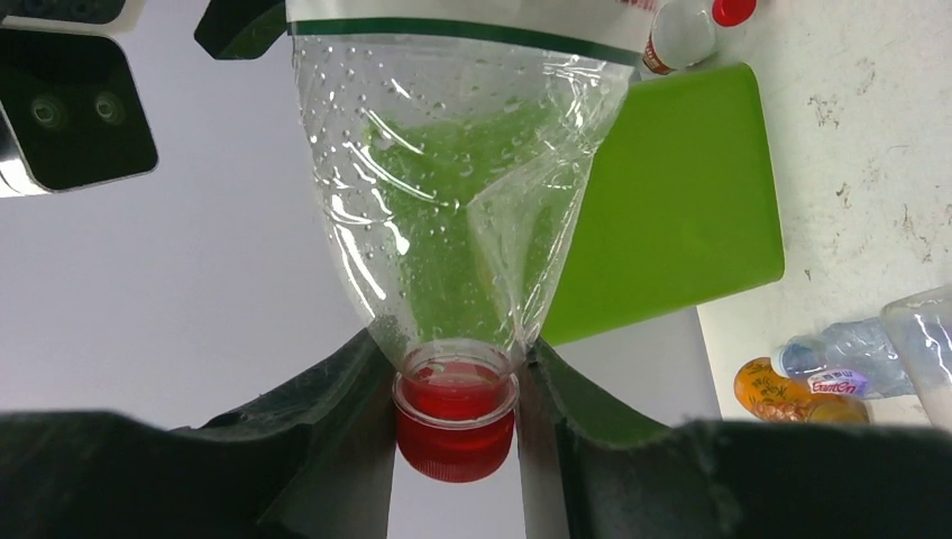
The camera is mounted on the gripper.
If the red cap located at 454,401 and the bottle located at 844,359 traded places, would the bottle located at 844,359 end up to the right or left of the red cap located at 454,401?
=> Left
Would a leftward sideways sweep of the gripper, in the camera's view, be the direction that could clip the bottle located at 844,359?
=> No
If I drag the white cap located at 781,348 straight away from the red cap located at 454,401, which way does it move in the image, left or right?
=> Right
If a flash went off at the camera, which object would its light reach first, the red cap located at 454,401 or the white cap located at 781,348?
=> The red cap
After a pan to centre the white cap located at 781,348 that stops halfway, on which side of centre does the white cap located at 781,348 remain, left or right?
=> Right
